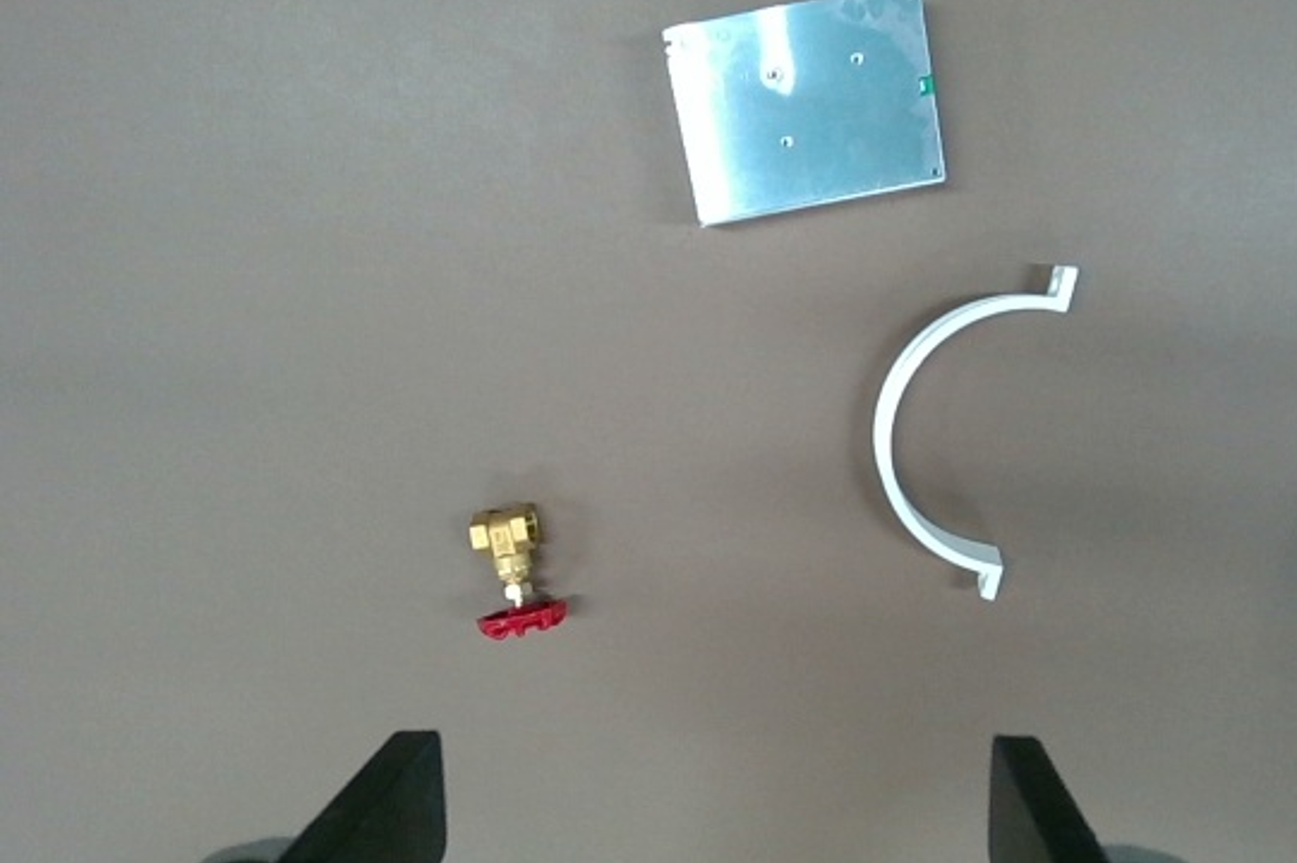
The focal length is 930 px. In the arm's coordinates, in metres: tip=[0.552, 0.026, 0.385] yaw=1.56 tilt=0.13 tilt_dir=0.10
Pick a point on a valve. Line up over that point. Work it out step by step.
Valve: pixel (511, 571)
Going straight down, the gripper lands at: (746, 396)
Offset right in the picture ≈ -0.142 m
Offset up in the picture ≈ -0.098 m
Picture right, in the arm's axes = (cos(yaw), sin(yaw)) = (cos(1.56), sin(1.56)) = (0.011, 1.000)
Picture up, in the arm's axes = (-sin(yaw), cos(yaw)) = (-1.000, 0.011)
Move = offset right × picture right + offset up × picture up = -0.142 × (0.011, 1.000) + (-0.098) × (-1.000, 0.011) = (0.096, -0.143) m
Goal = tip + move = (0.552, 0.026) + (0.096, -0.143) = (0.648, -0.117) m
Length of the move = √(0.096² + (-0.143)²) = 0.172 m
Lined up already (within 0.02 m)? 0.172 ≥ 0.02, so no
